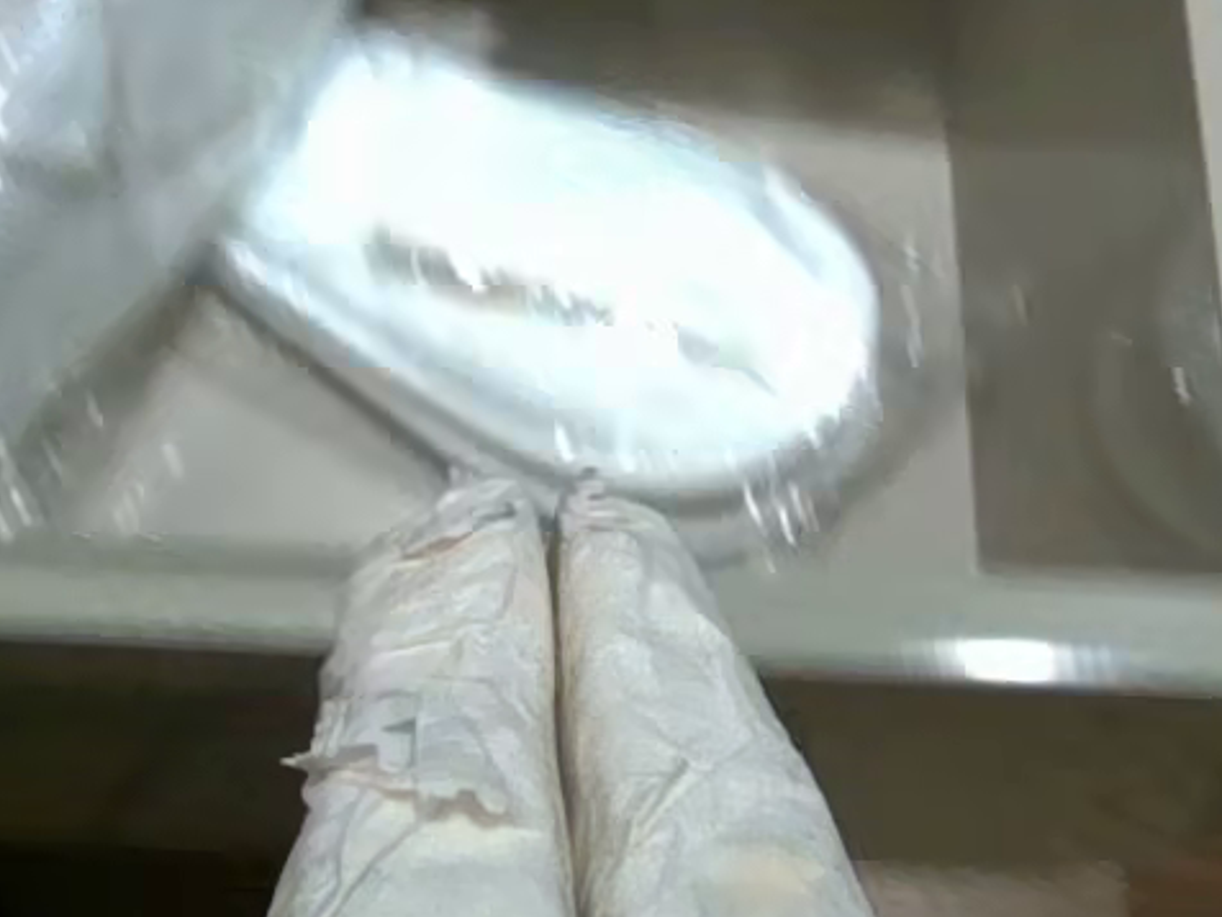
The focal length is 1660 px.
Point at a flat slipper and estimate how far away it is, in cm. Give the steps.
Position in the image: (571, 291)
Endpoints: (261, 180), (882, 409)
Apparent size = √((882 - 261)² + (409 - 180)²) = 662 px
Real size ≈ 19.4 cm
Distance from the camera = focal length · real size / apparent size = 1660 · 19.4 / 662 = 48.6 cm
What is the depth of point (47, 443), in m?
0.498
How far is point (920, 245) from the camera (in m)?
0.528
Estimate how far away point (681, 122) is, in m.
0.538
